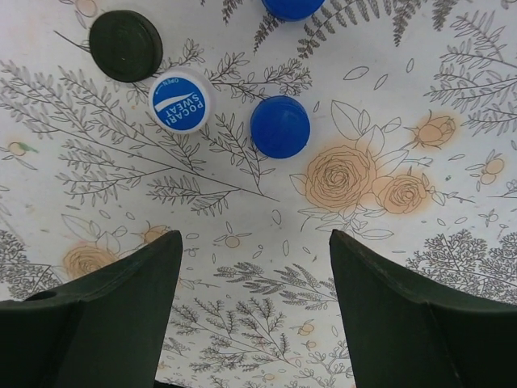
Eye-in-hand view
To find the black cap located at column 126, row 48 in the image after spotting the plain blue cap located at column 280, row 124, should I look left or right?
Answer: left
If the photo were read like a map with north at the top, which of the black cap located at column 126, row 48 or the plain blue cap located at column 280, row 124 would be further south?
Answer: the plain blue cap
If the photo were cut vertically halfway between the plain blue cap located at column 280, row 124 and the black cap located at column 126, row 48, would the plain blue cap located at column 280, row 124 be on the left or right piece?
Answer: right
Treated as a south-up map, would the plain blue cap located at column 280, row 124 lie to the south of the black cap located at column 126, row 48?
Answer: no
